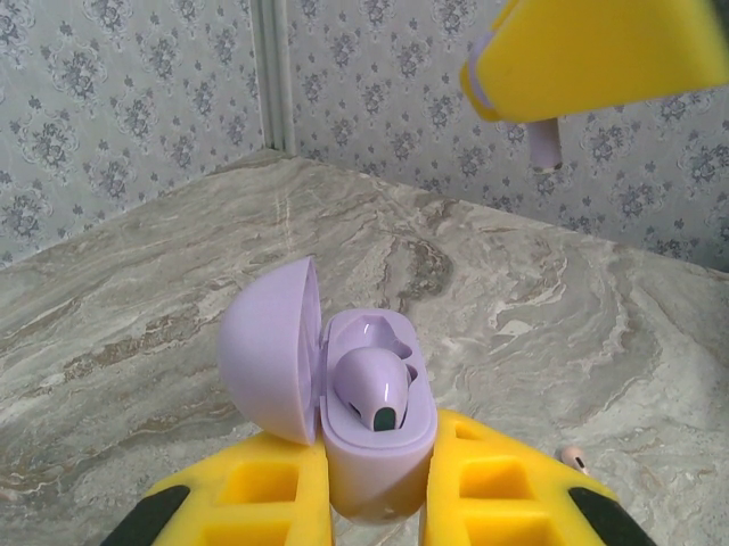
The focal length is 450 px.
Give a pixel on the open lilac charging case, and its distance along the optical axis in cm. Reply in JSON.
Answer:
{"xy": [367, 455], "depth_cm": 7.2}

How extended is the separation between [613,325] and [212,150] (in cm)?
60.5

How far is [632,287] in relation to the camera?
0.49 meters

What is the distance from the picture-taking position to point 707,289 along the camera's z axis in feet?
1.60

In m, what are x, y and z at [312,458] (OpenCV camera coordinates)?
(-0.008, 0.030, 0.072)

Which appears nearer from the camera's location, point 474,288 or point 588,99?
point 588,99

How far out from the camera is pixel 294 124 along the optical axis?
0.80m

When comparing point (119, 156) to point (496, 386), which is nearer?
point (496, 386)

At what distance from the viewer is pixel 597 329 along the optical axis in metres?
0.43

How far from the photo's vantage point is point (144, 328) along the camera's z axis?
1.342 ft

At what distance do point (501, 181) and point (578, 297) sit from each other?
0.798 ft

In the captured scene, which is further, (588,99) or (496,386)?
(496,386)

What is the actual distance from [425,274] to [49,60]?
46.2 centimetres

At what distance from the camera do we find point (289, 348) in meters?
0.07

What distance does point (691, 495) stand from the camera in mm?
301

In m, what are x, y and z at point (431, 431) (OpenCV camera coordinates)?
(0.012, 0.027, 0.075)

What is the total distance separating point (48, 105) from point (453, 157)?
0.52 m

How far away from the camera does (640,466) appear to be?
0.32m
